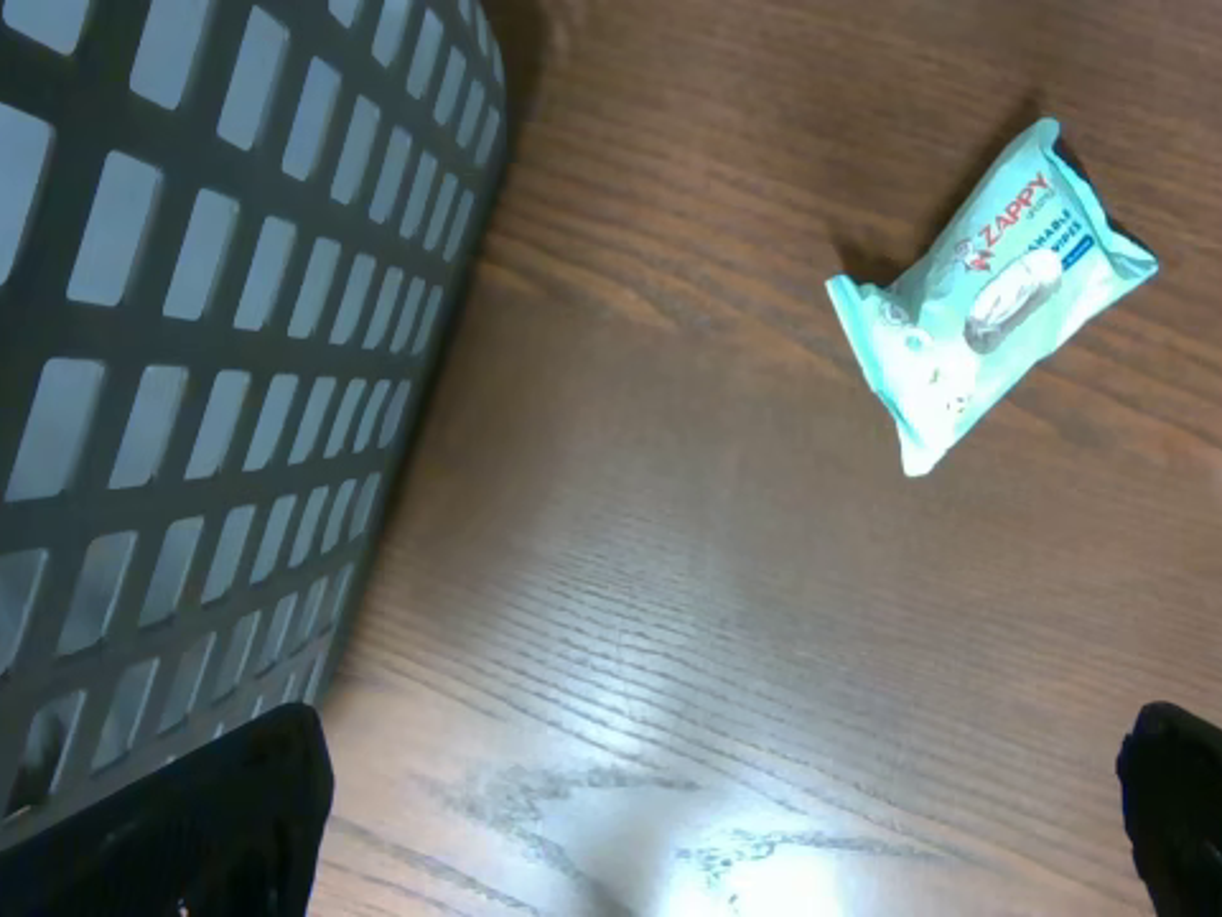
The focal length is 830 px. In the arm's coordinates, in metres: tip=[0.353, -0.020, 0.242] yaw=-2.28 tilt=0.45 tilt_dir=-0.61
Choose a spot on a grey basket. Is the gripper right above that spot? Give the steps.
Grey basket: at (197, 169)
Spot straight below the gripper: (745, 537)
Error right in the image: about -0.102 m
Error up in the image: about 0.089 m
Image right, in the arm's axes = (cos(yaw), sin(yaw)) = (cos(-2.28), sin(-2.28)) = (-0.651, -0.759)
Image up, in the arm's axes = (-sin(yaw), cos(yaw)) = (0.759, -0.651)
Move = error right * image right + error up * image up = -0.102 * (-0.651, -0.759) + 0.089 * (0.759, -0.651) = (0.134, 0.019) m
New position = tip + move = (0.353, -0.020) + (0.134, 0.019) = (0.487, -0.001) m
Length of the move = sqrt(0.134^2 + 0.019^2) = 0.135 m
Lined up (within 0.02 m)? 0.135 >= 0.02, so no
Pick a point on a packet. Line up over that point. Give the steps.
Packet: at (1029, 266)
Spot straight below the gripper: (745, 537)
Error right in the image: about 0.103 m
Error up in the image: about 0.103 m
Image right, in the arm's axes = (cos(yaw), sin(yaw)) = (cos(-2.28), sin(-2.28)) = (-0.651, -0.759)
Image up, in the arm's axes = (-sin(yaw), cos(yaw)) = (0.759, -0.651)
Move = error right * image right + error up * image up = 0.103 * (-0.651, -0.759) + 0.103 * (0.759, -0.651) = (0.011, -0.145) m
New position = tip + move = (0.353, -0.020) + (0.011, -0.145) = (0.364, -0.165) m
Length of the move = sqrt(0.011^2 + (-0.145)^2) = 0.145 m
Lined up to begin with (within 0.02 m)? 0.145 >= 0.02, so no
